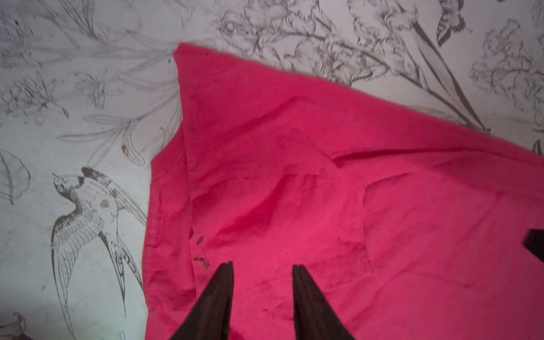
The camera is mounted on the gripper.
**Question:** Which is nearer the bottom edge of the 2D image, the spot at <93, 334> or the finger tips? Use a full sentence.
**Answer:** The spot at <93, 334> is closer to the bottom edge than the finger tips.

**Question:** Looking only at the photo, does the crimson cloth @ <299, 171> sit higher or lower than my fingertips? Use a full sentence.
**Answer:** In the photo, the crimson cloth @ <299, 171> appears higher than the fingertips.

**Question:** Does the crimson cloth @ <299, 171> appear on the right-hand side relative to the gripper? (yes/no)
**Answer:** yes

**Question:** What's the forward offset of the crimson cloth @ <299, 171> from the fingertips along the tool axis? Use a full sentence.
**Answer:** Depth-wise, along the approach, the crimson cloth @ <299, 171> lies in front of the fingers by 13.5 centimetres.

